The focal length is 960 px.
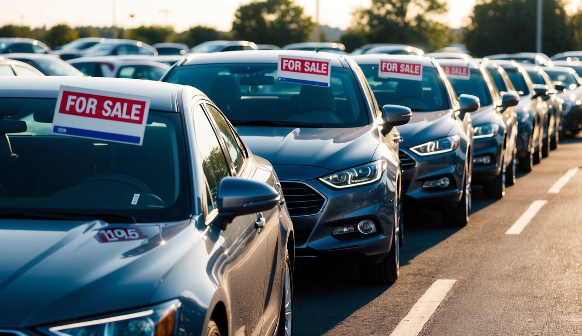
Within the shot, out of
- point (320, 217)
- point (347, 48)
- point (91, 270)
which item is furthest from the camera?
point (347, 48)

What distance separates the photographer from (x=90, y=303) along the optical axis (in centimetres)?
286

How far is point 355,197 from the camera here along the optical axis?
6621 mm

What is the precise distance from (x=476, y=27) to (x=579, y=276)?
72.6m

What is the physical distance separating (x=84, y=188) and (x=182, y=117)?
1.68ft

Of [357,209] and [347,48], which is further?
[347,48]

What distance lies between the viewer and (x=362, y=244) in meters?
6.67

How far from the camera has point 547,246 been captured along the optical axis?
8.88 meters

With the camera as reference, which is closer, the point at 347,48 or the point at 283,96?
the point at 283,96

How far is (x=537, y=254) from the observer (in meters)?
8.46

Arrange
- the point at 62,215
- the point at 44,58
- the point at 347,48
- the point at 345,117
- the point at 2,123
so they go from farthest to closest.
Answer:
the point at 347,48 → the point at 44,58 → the point at 345,117 → the point at 2,123 → the point at 62,215

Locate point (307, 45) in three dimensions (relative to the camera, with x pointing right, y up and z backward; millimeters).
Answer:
(675, 4966, -39188)

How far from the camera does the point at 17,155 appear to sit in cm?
425

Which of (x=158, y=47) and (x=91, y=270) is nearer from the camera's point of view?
(x=91, y=270)

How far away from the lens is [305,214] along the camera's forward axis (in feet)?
21.6

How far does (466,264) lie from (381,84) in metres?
3.62

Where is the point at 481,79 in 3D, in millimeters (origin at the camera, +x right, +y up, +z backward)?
(2652, 1232, -13414)

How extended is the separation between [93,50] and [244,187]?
38.4 m

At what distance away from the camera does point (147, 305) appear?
289 cm

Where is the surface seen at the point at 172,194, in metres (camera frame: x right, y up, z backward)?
(-0.47, -0.11, -3.80)

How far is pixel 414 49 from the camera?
97.5 feet

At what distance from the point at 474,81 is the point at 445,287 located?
6876 millimetres

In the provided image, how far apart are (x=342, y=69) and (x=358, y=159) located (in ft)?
5.24
